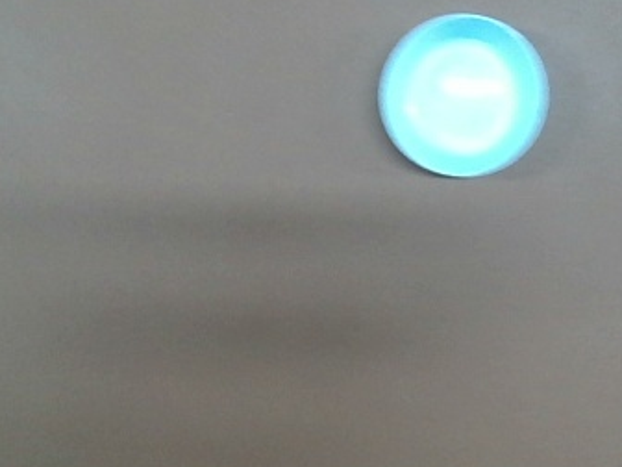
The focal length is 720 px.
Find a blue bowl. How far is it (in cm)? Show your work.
Pixel: (463, 95)
Edges: (378, 95), (548, 95)
Span in pixels = 548 − 378 = 170 px
Real span ≈ 13.4 cm
Distance from the camera = focal length × real span / span in pixels = 720 × 13.4 / 170 = 56.8 cm
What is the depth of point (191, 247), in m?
0.618
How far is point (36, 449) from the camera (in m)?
0.663
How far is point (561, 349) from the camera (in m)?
0.613
